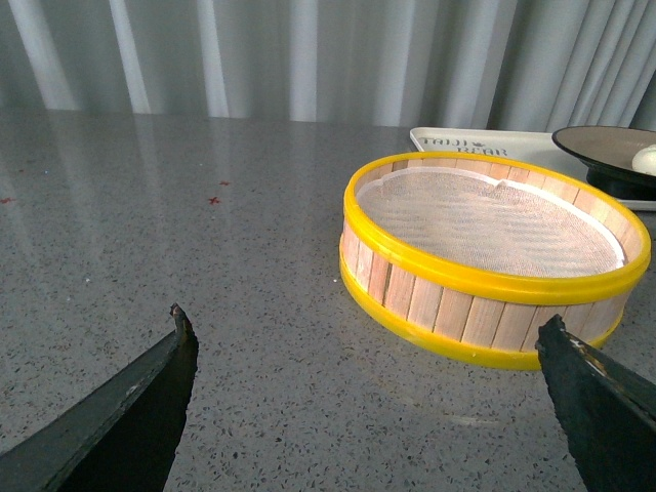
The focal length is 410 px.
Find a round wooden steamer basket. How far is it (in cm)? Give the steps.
Location: (465, 313)
Edges: (344, 224), (629, 295)
Size in the image = sqrt((629 - 344)^2 + (295 - 224)^2) = 294 px
Actual size: about 18.8 cm
Distance from the camera = focal length * actual size / size in the image = 410 * 18.8 / 294 = 26.2 cm
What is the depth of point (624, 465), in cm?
7.5
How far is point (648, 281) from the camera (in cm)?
34.6
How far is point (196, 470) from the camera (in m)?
0.193
